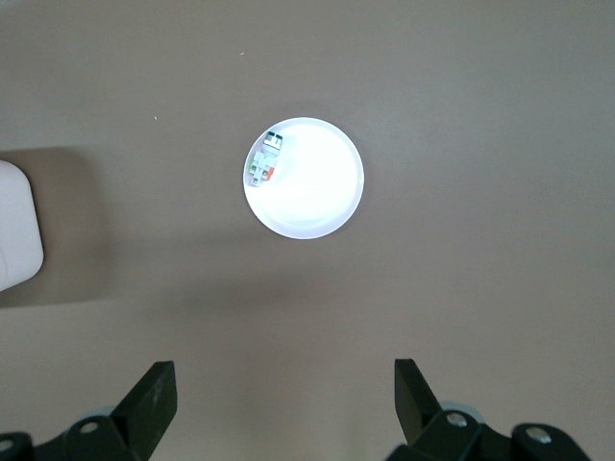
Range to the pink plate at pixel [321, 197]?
The scene depth at the pink plate at pixel [321, 197] is 583 millimetres.
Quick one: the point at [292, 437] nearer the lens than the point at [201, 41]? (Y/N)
N
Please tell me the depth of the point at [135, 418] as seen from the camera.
As far as I can tell, the point at [135, 418] is 115 millimetres from the camera.
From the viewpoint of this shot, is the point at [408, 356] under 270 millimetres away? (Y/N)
N
